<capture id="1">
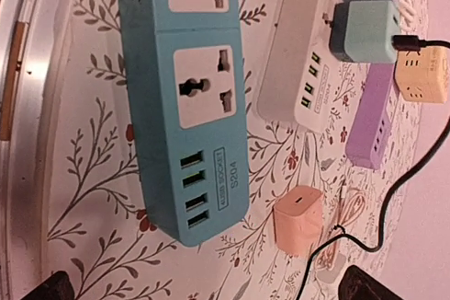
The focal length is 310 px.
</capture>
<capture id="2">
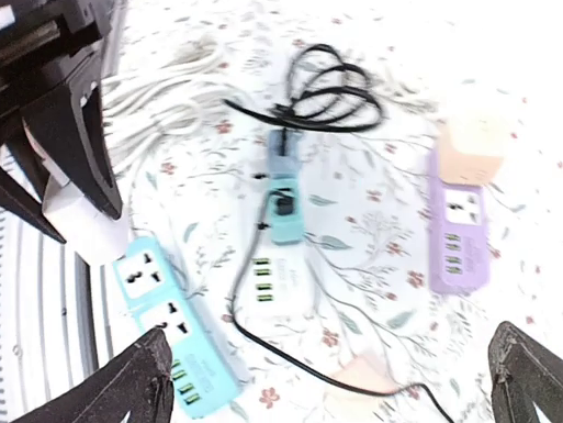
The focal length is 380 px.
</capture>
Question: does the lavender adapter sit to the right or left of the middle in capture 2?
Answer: right

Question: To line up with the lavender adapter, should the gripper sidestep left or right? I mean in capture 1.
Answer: right

